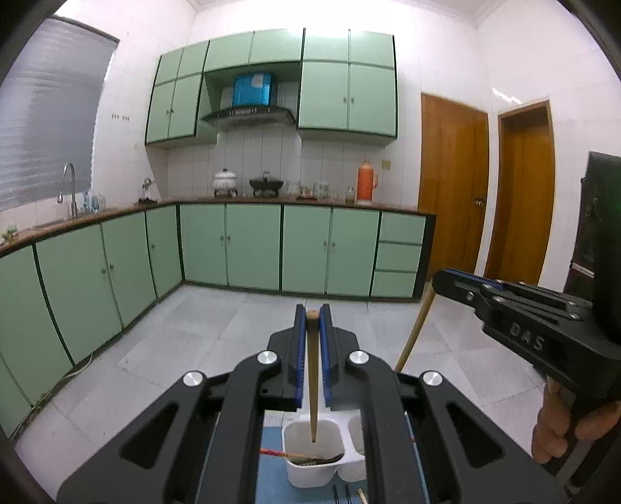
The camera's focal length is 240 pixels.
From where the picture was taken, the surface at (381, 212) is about 1.7 meters away.
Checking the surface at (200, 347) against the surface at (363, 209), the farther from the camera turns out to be the surface at (363, 209).
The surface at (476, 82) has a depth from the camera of 1.7 meters.
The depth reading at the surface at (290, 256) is 1.9 meters.
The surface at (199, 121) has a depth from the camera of 1.7 meters.
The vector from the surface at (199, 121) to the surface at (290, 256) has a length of 1.5 meters.
